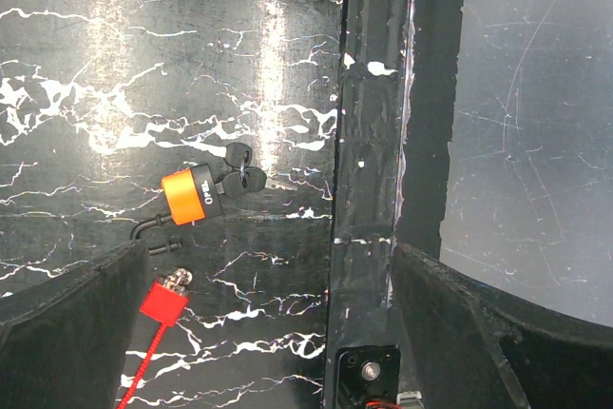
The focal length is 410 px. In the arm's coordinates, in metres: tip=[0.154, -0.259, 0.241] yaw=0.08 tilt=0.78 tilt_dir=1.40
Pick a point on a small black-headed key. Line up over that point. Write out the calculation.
Small black-headed key: at (238, 150)
Where the gripper would land: (212, 193)
Gap right in the image ≈ 0.025 m
Gap up in the image ≈ 0.035 m
Image right, in the arm's axes = (cos(yaw), sin(yaw)) = (cos(0.08), sin(0.08)) = (0.997, 0.080)
Image up, in the arm's axes = (-sin(yaw), cos(yaw)) = (-0.080, 0.997)
Move = gap right × image right + gap up × image up = 0.025 × (0.997, 0.080) + 0.035 × (-0.080, 0.997) = (0.022, 0.037) m
New position = tip + move = (0.154, -0.259) + (0.022, 0.037) = (0.176, -0.222) m
Length of the move = √(0.022² + 0.037²) = 0.043 m
Lined up already (within 0.02 m)? 0.043 ≥ 0.02, so no
